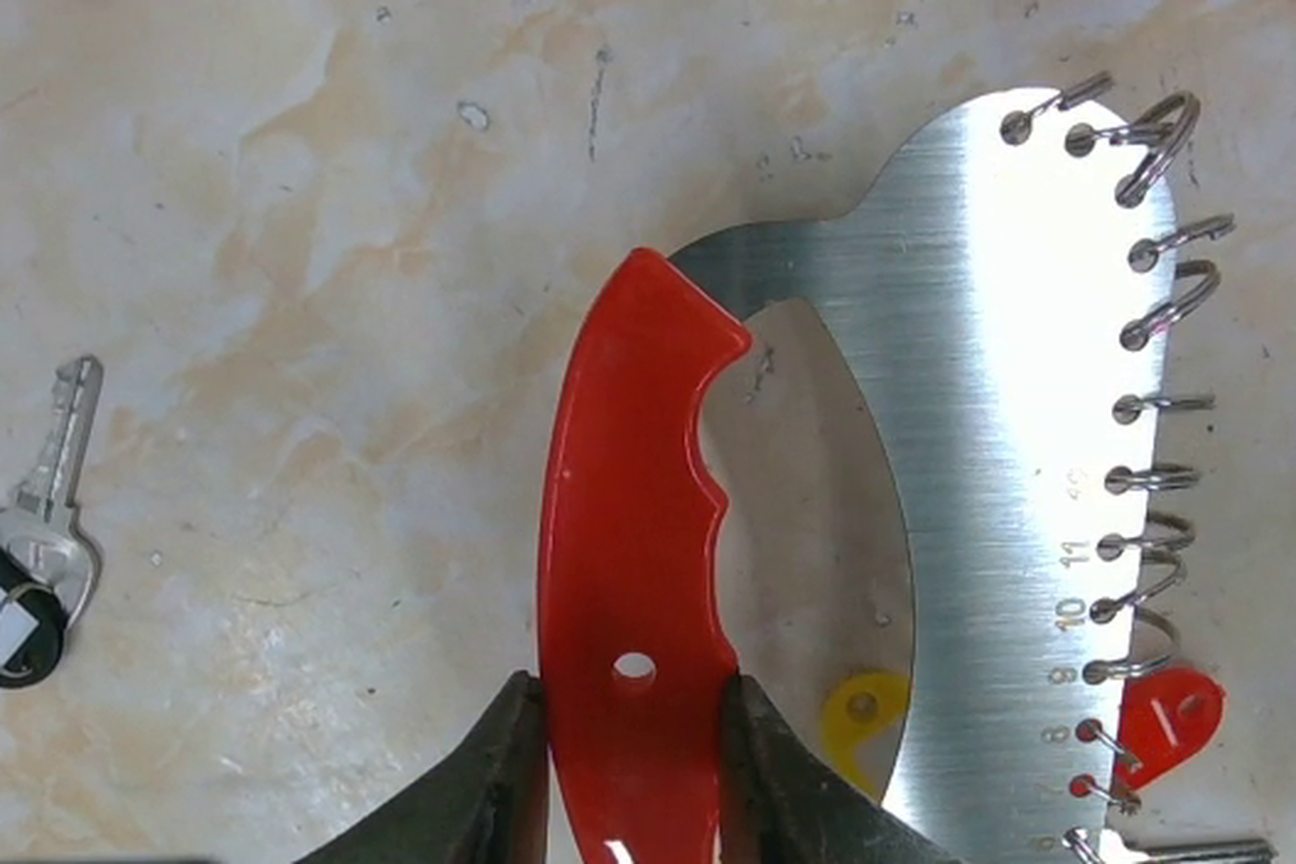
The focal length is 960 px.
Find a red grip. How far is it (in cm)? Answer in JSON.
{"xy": [634, 504], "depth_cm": 13.2}
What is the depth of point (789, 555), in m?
0.185
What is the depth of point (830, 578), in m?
0.185
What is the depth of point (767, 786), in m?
0.099
